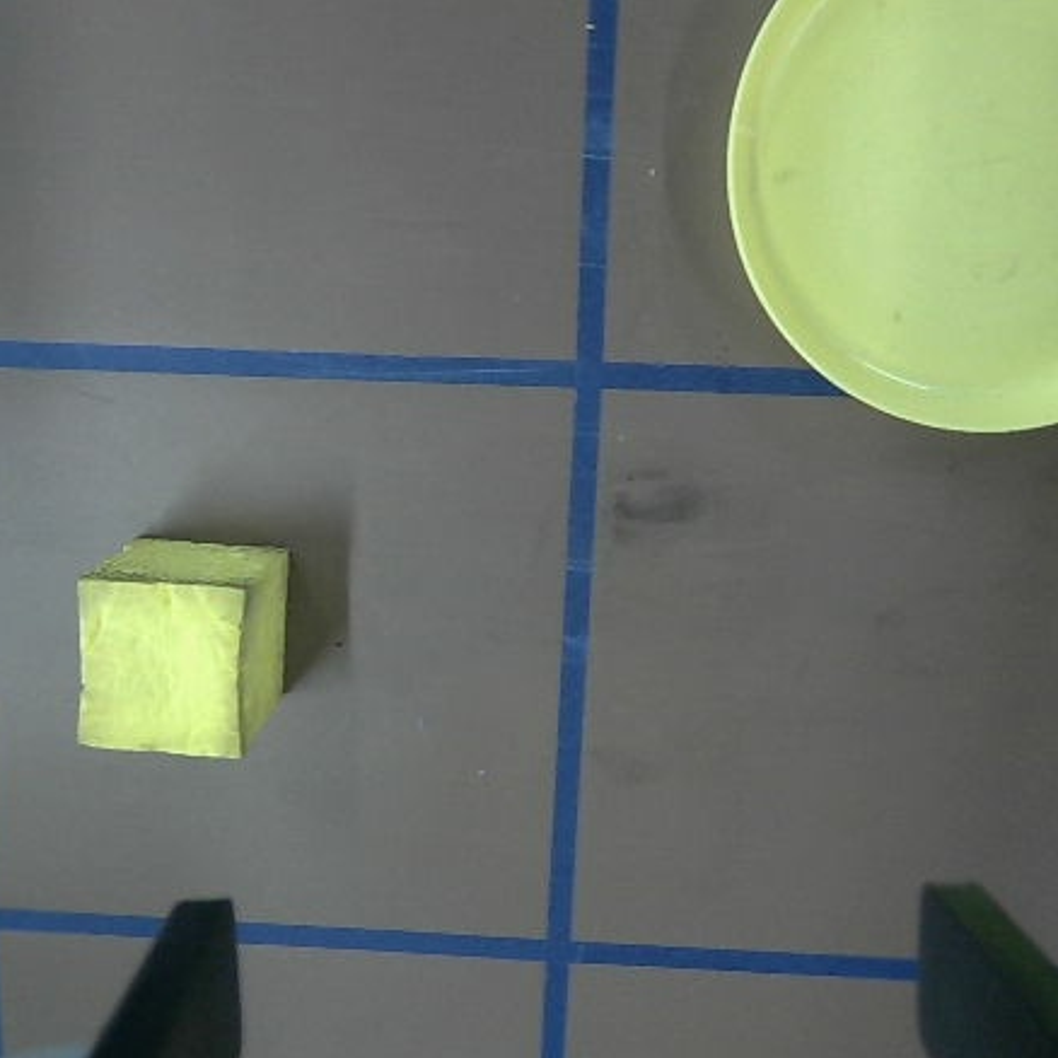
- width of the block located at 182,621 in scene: 3.0 inches
